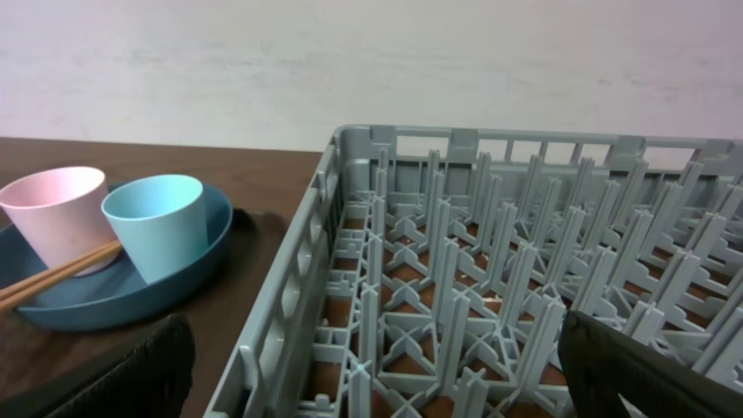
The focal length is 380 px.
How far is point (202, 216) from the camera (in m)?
0.323
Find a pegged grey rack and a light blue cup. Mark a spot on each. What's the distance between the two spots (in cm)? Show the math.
Pegged grey rack: pixel (493, 256), depth ~ 33.9 cm
Light blue cup: pixel (151, 220), depth ~ 28.0 cm
Difference in the image plane ~ 27.7 cm
Depth difference = 33.9 - 28.0 = 5.9 cm
Distance = sqrt(difference in the image plane**2 + depth difference**2) = sqrt(27.7**2 + 5.9**2) = 28.3 cm
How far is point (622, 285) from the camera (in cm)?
34.1
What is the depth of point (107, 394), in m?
0.066
